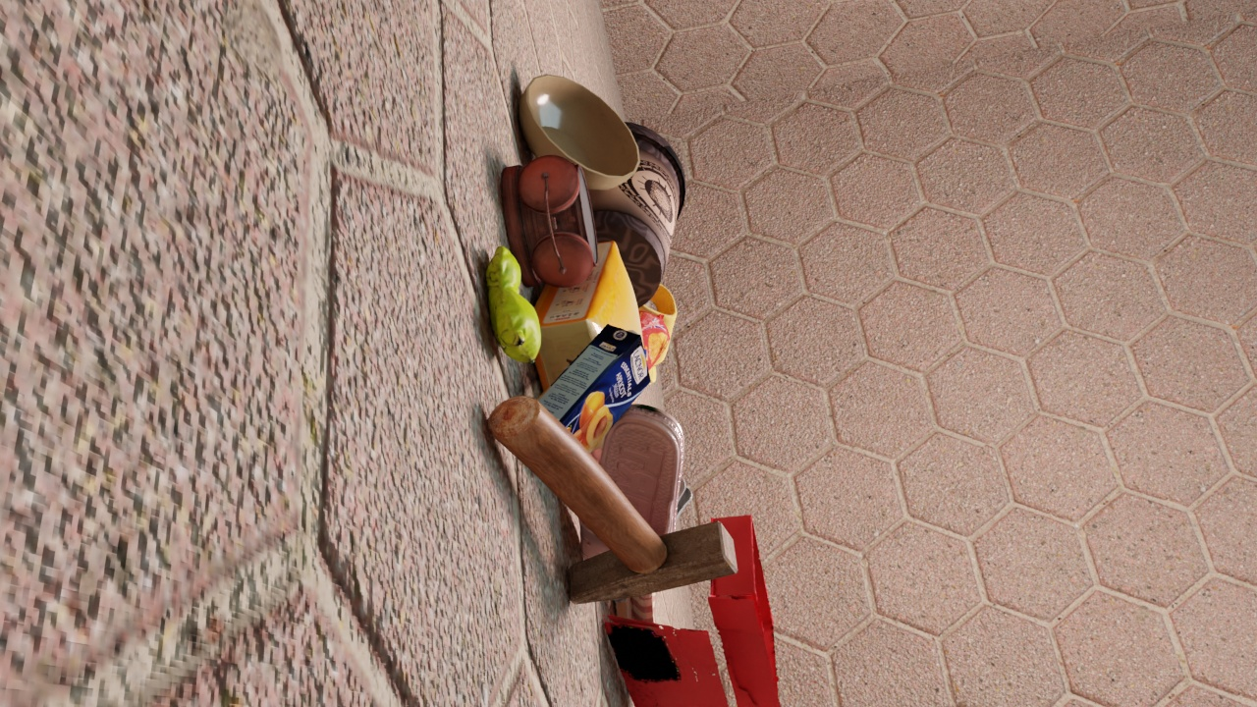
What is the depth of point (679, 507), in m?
1.07
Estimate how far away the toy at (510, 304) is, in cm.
70.3
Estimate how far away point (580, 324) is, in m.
0.89
